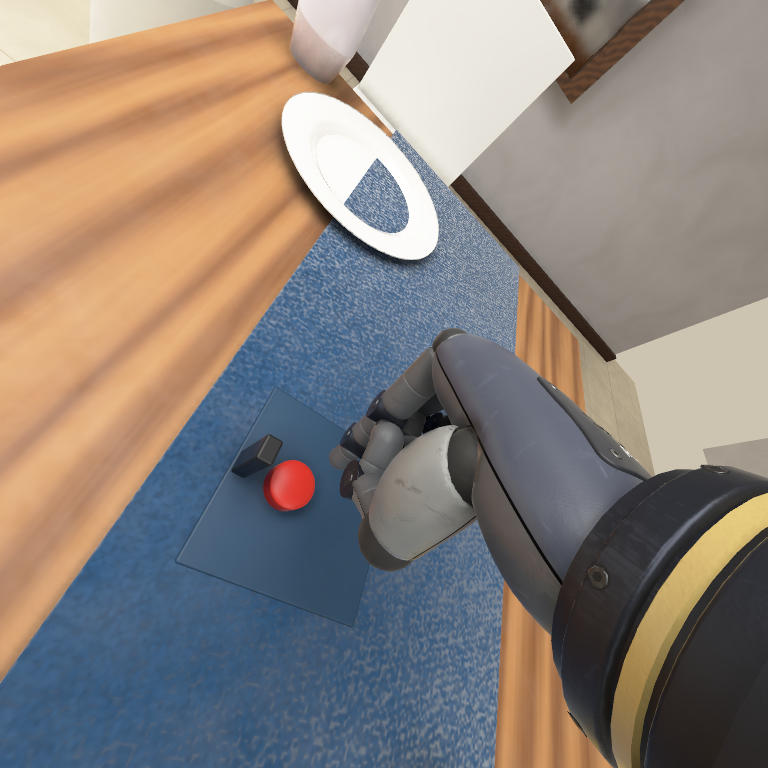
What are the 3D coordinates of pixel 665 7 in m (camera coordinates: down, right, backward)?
(-1.790, 1.338, -1.671)

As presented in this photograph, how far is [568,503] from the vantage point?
0.233 feet

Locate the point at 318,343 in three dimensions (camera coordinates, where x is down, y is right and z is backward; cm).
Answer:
(-3.9, -6.4, -34.2)

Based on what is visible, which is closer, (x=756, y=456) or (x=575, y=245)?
(x=575, y=245)

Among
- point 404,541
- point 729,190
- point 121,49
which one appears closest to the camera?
point 404,541

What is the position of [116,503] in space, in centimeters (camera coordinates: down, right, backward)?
(7.2, -16.1, -21.2)

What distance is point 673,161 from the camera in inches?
87.10

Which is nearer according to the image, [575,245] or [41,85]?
[41,85]

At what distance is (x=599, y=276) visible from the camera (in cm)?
289.3

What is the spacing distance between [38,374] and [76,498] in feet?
0.255

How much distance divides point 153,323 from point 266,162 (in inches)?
9.68

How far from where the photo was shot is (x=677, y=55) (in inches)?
73.79

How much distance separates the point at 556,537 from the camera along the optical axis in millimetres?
69

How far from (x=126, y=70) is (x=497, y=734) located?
695 mm

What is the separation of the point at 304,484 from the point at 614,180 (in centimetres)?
301.8

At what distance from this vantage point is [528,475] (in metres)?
0.078

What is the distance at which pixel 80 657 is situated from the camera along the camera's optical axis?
17.7cm

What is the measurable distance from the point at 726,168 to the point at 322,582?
3.242m

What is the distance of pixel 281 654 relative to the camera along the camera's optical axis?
0.761 ft

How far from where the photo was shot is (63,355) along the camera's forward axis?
0.220 m

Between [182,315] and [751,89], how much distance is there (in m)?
3.096

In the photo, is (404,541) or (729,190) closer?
(404,541)

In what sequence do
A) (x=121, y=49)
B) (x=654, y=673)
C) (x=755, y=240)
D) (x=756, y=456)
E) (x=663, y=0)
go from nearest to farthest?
(x=654, y=673)
(x=121, y=49)
(x=663, y=0)
(x=755, y=240)
(x=756, y=456)
